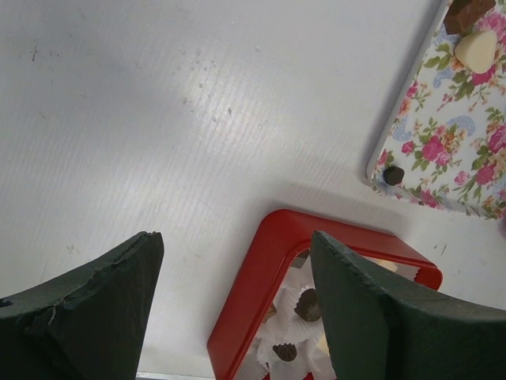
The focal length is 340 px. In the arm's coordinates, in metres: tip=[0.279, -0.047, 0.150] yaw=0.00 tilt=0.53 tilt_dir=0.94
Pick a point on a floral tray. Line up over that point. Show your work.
Floral tray: at (475, 123)
Where the gripper would land: (179, 145)
Gap right in the picture ≈ 0.291 m
Gap up in the picture ≈ -0.004 m
Picture right, in the arm's axes = (cos(yaw), sin(yaw)) = (cos(0.00), sin(0.00)) = (1.000, 0.000)
Picture up, in the arm's axes = (-sin(yaw), cos(yaw)) = (0.000, 1.000)
Move = gap right × picture right + gap up × picture up = 0.291 × (1.000, 0.000) + (-0.004) × (0.000, 1.000) = (0.291, -0.004) m
Target = tip + move = (0.279, -0.047) + (0.291, -0.004) = (0.570, -0.051) m
Distance to move = √(0.291² + (-0.004)²) = 0.291 m
Already lined up (within 0.02 m)? 0.291 ≥ 0.02, so no
